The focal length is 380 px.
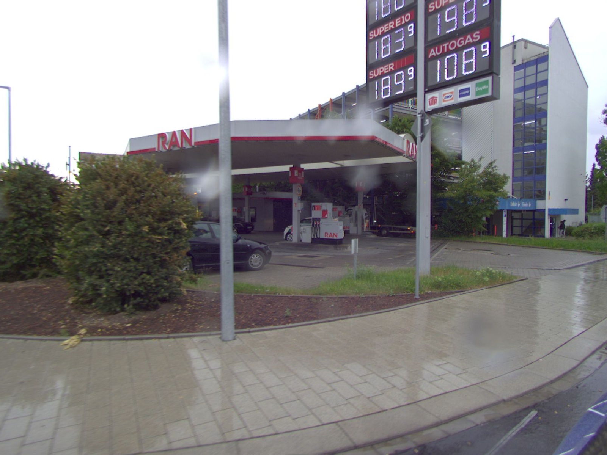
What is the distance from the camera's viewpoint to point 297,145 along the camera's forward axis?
678 inches

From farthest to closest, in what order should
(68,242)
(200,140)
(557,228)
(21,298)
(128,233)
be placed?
1. (557,228)
2. (200,140)
3. (21,298)
4. (68,242)
5. (128,233)

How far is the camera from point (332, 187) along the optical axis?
3685 centimetres

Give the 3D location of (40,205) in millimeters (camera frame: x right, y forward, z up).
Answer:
(-5237, 7405, 427)

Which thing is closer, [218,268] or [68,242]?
[68,242]

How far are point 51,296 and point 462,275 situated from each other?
806 cm

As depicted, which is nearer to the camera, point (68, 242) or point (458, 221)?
point (68, 242)

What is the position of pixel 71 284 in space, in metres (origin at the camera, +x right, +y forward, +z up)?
(-3.04, 4.90, -0.72)

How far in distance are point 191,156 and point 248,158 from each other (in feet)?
10.2

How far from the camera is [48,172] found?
7.75 metres

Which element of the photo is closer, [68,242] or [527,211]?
[68,242]

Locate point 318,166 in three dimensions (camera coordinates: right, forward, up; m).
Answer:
(1.02, 25.53, 3.99)

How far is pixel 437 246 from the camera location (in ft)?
64.9

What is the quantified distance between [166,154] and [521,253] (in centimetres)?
1793

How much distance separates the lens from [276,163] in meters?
23.4

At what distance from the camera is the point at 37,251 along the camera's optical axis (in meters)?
7.59

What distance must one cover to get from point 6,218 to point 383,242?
712 inches

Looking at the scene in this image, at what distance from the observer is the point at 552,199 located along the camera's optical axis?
3720 centimetres

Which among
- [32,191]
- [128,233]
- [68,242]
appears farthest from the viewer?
[32,191]

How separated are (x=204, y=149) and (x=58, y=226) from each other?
1317 centimetres

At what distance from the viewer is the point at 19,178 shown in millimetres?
7480

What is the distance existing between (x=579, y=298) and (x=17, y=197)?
1096 cm

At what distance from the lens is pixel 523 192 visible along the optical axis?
139 ft
